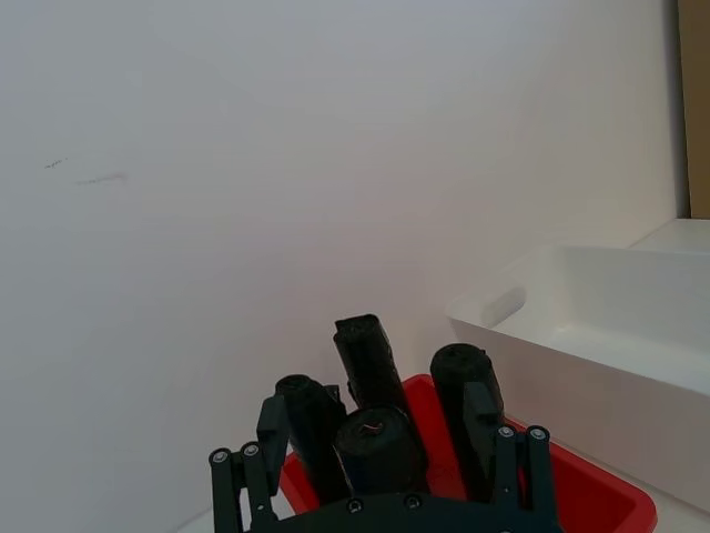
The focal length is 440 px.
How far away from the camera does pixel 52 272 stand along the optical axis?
14.38 inches

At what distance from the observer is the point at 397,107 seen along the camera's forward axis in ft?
1.659

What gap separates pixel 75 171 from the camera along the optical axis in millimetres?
366

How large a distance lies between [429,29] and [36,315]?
1.643 feet

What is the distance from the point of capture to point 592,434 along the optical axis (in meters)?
0.356

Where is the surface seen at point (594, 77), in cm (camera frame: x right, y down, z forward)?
(36.3, -27.9, 66.2)

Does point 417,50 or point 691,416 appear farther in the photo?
point 417,50

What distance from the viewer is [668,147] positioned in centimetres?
78.6

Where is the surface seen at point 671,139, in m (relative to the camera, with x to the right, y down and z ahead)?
(0.573, -0.219, 0.788)

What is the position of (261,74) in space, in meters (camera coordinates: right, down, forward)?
(-0.094, -0.182, 0.430)

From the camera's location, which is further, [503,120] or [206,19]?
[503,120]

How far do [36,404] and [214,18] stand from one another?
1.237 ft

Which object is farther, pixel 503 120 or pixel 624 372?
pixel 503 120

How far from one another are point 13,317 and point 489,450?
38.7 cm

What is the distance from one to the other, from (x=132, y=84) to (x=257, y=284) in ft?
0.703

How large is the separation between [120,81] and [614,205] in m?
0.734

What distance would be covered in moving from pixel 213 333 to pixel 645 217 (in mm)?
765

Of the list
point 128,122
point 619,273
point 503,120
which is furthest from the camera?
point 503,120

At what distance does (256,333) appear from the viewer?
0.455 metres

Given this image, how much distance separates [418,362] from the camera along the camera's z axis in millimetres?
563

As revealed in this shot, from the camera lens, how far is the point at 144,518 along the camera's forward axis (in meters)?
0.423

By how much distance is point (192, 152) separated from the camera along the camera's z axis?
0.408 metres

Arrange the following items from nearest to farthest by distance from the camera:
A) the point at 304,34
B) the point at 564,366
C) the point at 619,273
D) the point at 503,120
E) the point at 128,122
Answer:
the point at 564,366, the point at 128,122, the point at 304,34, the point at 619,273, the point at 503,120
